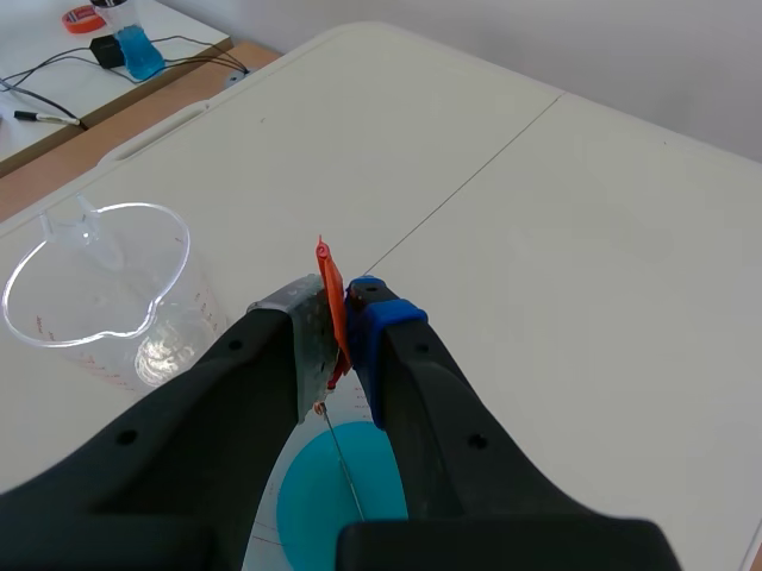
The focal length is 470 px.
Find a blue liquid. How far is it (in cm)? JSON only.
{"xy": [144, 62], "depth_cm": 88.0}
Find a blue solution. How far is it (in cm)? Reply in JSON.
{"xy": [316, 504], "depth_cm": 23.0}
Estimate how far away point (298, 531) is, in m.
0.23
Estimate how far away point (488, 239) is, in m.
0.34
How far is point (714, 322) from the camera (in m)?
0.29
